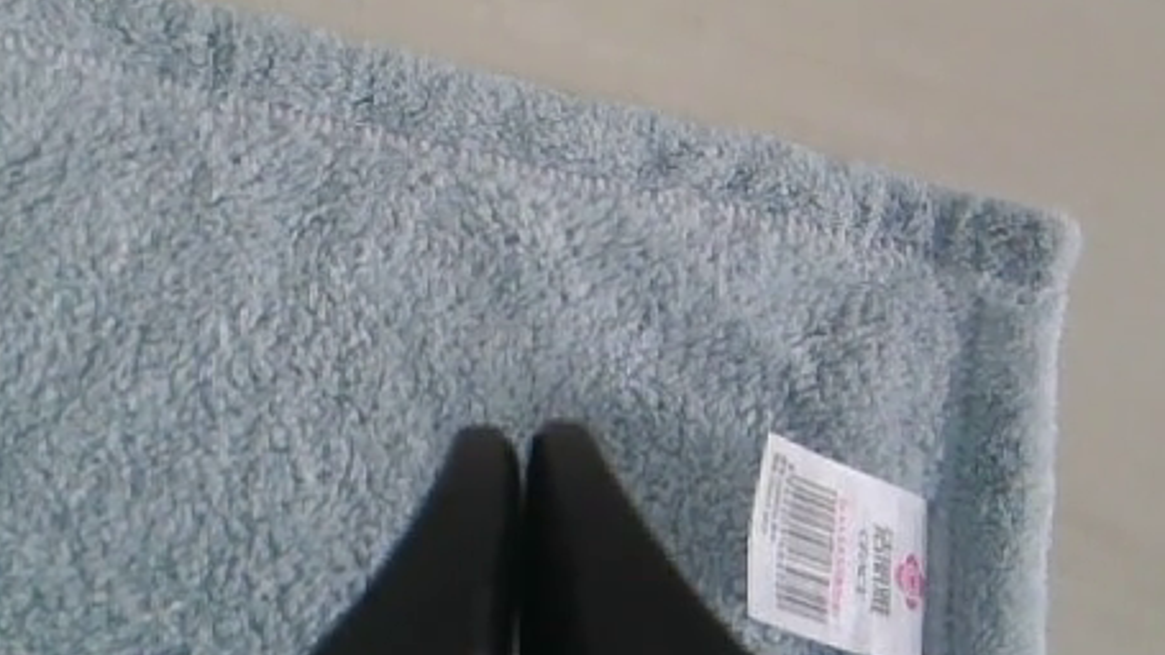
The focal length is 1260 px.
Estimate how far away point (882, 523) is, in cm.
22.8
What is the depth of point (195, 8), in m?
0.246
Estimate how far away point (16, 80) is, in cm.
23.8
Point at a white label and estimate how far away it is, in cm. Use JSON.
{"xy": [838, 538], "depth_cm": 22.2}
